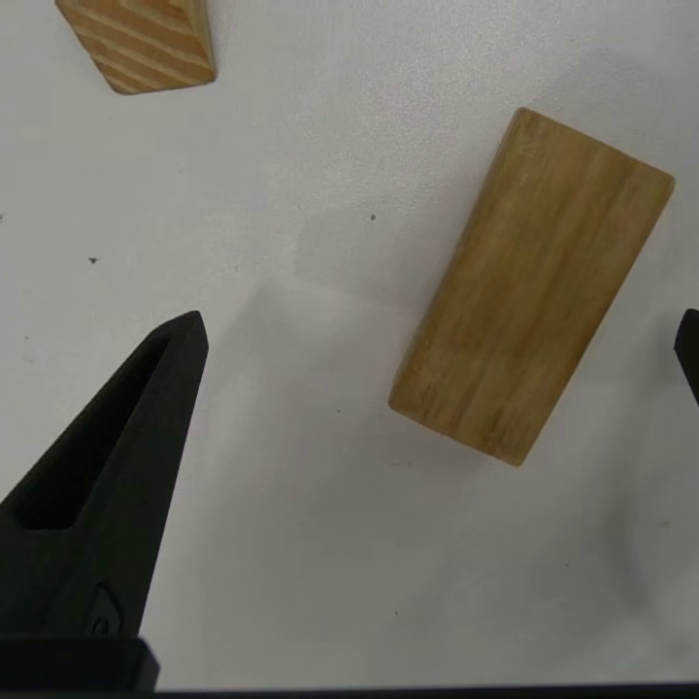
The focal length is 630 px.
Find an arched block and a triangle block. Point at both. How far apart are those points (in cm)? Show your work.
Arched block: pixel (533, 286), depth: about 11.2 cm
Triangle block: pixel (141, 44), depth: about 12.9 cm
Gap in the image plane: about 9.4 cm
Depth gap = 12.9 - 11.2 = 1.7 cm
Total distance = sqrt(gap in the image plane^2 + depth gap^2) = sqrt(9.4^2 + 1.7^2) = 9.6 cm
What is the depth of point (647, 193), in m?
0.105
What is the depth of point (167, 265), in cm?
15.0
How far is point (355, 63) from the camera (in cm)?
13.1
